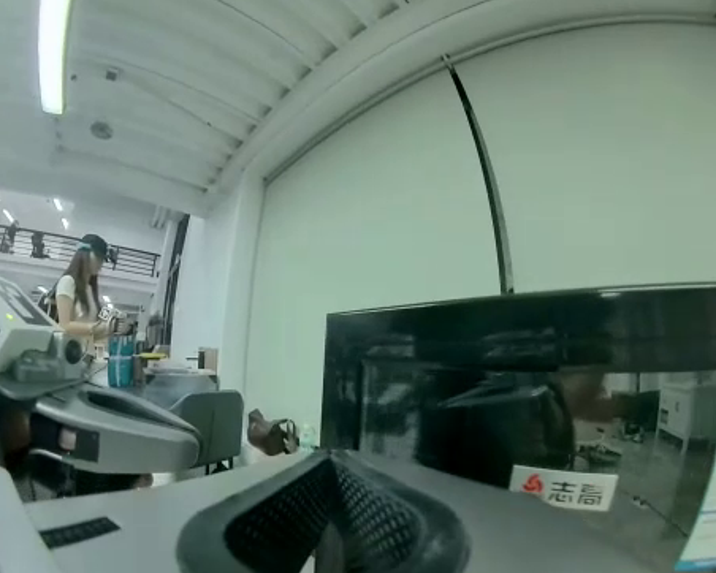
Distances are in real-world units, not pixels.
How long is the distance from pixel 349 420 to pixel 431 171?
114.8 cm

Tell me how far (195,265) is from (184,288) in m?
0.490

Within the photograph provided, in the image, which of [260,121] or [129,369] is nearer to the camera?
[260,121]

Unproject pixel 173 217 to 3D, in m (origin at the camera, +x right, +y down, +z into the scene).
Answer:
(-4.857, -2.027, 5.382)

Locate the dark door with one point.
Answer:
(574, 393)

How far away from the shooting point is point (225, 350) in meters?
1.619

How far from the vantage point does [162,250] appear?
553.7 centimetres

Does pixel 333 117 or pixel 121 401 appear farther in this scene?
pixel 333 117

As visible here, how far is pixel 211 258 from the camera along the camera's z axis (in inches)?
84.79

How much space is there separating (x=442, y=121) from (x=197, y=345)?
2.596 meters

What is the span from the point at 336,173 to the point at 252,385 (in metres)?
1.589

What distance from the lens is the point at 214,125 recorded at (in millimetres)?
1781

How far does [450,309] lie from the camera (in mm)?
138

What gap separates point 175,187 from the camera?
7.665ft

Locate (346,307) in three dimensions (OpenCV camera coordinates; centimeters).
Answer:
(-5.8, 10.4, 117.0)

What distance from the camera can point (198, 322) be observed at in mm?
2063

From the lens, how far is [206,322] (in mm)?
1914

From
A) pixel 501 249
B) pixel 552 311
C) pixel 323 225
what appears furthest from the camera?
pixel 323 225
